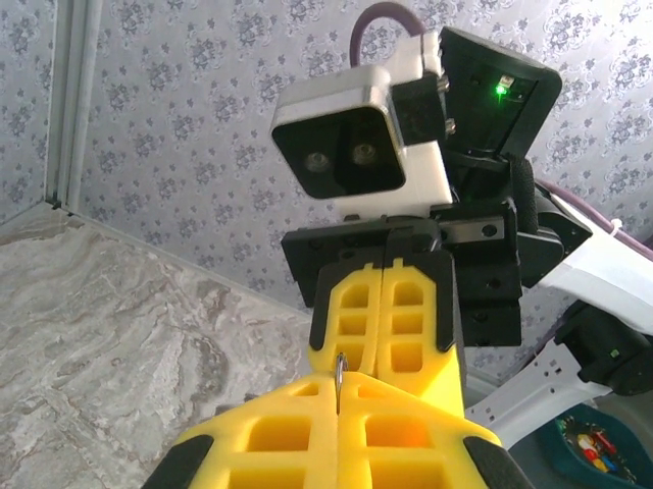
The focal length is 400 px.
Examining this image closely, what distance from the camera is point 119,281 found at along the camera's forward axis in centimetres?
66.8

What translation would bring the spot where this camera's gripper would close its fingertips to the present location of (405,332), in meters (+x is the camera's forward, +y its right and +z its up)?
(0.048, 0.025, 0.004)

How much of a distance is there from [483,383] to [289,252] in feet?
2.756

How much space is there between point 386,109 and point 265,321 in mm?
656

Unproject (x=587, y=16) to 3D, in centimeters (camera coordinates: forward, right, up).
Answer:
(54.3, 35.1, 31.4)

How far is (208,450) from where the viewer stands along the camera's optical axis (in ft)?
0.199

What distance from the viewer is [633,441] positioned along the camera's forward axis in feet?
2.762

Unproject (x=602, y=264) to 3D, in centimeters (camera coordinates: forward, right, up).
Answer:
(30.4, 20.8, -1.5)

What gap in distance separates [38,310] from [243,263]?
1.181 feet

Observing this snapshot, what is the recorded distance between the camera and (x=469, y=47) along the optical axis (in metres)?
0.194

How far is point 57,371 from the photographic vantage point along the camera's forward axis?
51.7cm

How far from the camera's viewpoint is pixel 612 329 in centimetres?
39.5

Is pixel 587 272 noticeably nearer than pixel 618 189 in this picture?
Yes

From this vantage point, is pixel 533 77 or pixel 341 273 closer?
pixel 341 273

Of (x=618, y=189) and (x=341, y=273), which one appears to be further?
(x=618, y=189)

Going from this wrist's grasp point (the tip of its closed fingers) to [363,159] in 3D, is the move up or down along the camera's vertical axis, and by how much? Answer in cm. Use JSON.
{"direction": "up", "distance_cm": 6.7}

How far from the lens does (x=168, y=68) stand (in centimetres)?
64.3

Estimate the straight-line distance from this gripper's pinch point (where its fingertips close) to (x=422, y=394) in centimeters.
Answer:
3.9

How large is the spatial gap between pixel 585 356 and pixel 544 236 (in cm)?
25.4

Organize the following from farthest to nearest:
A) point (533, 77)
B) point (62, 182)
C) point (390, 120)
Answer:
1. point (62, 182)
2. point (533, 77)
3. point (390, 120)

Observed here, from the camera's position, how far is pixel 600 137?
623mm

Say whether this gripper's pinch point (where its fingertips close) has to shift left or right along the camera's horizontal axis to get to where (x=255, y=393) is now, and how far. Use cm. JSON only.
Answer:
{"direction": "left", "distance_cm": 11.9}

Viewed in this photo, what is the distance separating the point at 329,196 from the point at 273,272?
683 millimetres

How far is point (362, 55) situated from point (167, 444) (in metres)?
0.607

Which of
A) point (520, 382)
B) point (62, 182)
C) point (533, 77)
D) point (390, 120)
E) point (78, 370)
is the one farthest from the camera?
point (62, 182)

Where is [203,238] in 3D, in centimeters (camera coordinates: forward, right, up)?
(81.1, -25.9, 1.3)

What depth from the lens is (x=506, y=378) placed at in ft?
2.992
